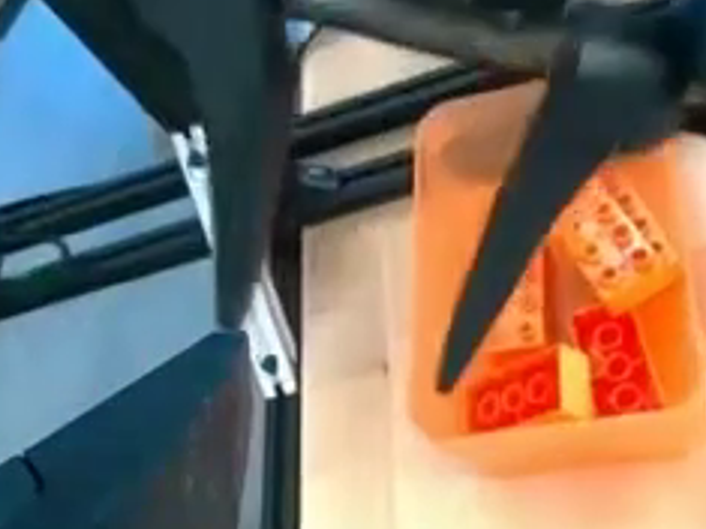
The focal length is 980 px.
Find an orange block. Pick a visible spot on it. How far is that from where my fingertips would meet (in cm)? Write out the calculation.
Where the fingertips would meet: pixel (493, 367), depth ≈ 10.9 cm
Orange block: pixel (611, 241), depth ≈ 45.4 cm
Forward = object depth - fingertip depth = 45.4 - 10.9 = 34.5 cm
Right of the fingertips ≈ 8.8 cm
Down from the fingertips ≈ 0.0 cm
Total distance = √(forward² + right² + down²) = √(34.5² + 8.8² + 0.0²) = 35.6 cm
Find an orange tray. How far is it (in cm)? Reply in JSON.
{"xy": [473, 127], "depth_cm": 51.2}
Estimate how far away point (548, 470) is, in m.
0.441
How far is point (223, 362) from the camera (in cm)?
9.6
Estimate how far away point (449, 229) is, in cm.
51.0
